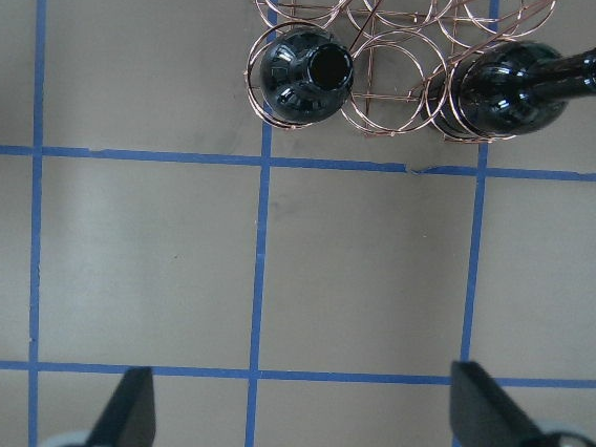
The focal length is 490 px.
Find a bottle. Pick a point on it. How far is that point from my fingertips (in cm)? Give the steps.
Where the fingertips would meet: at (298, 370), depth ≈ 16.0 cm
Bottle: at (305, 66), depth ≈ 27.8 cm
Ahead = object depth - fingertip depth = 27.8 - 16.0 = 11.8 cm
Right of the fingertips ≈ 1.3 cm
Down from the fingertips ≈ -13.1 cm
Total distance = √(ahead² + right² + down²) = √(11.8² + 1.3² + (-13.1)²) = 17.7 cm
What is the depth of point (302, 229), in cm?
53.7
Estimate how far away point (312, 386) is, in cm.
55.2
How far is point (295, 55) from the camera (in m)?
0.35
